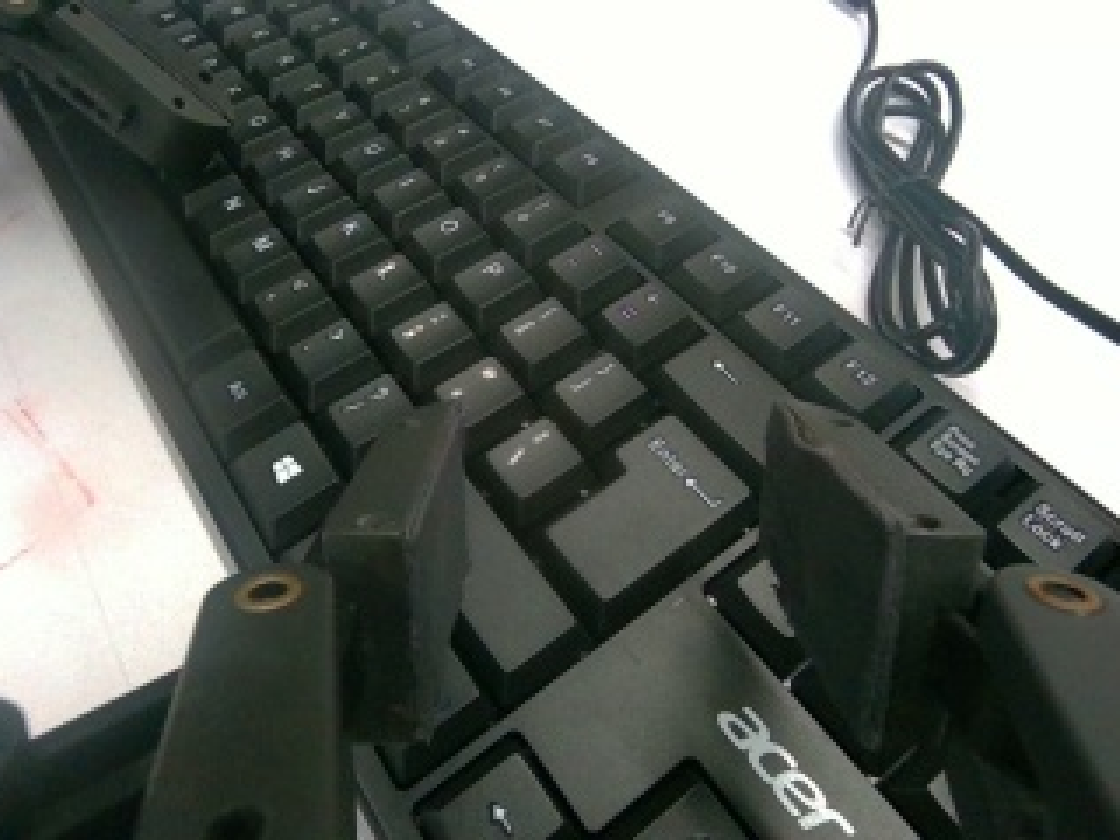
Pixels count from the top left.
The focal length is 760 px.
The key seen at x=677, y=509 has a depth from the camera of 0.132 m.
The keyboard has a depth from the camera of 0.173 m.
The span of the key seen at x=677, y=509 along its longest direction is 0.036 m.
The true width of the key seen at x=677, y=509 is 0.019 m.
